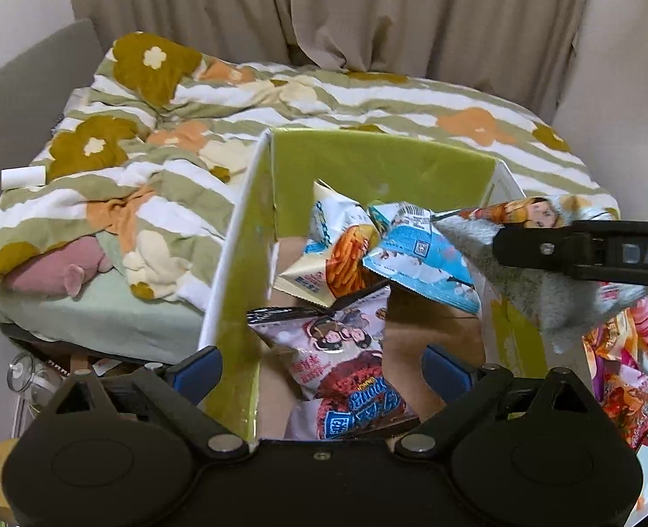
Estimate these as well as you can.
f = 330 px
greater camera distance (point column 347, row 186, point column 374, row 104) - point column 374, row 104
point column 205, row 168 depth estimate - 678 mm
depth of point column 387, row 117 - 893 mm
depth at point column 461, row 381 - 103 mm
